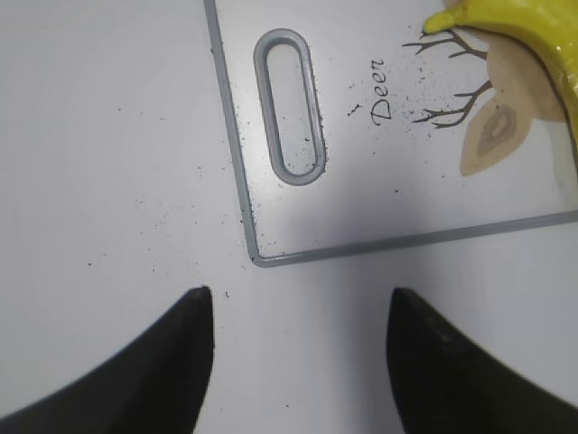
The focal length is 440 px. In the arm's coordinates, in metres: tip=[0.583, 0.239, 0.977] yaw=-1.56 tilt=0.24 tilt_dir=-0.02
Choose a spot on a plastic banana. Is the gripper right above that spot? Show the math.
Plastic banana: pixel (545, 24)
Going straight down, the gripper lands at: (293, 215)
Offset right in the image: about 0.151 m
Offset up in the image: about 0.124 m
Image right, in the arm's axes = (cos(yaw), sin(yaw)) = (cos(-1.56), sin(-1.56)) = (0.011, -1.000)
Image up, in the arm's axes = (-sin(yaw), cos(yaw)) = (1.000, 0.011)
Move = offset right * image right + offset up * image up = 0.151 * (0.011, -1.000) + 0.124 * (1.000, 0.011) = (0.126, -0.150) m
New position = tip + move = (0.583, 0.239) + (0.126, -0.150) = (0.709, 0.089) m
Distance to move = sqrt(0.126^2 + (-0.150)^2) = 0.196 m
Lined up (within 0.02 m)? 0.196 >= 0.02, so no
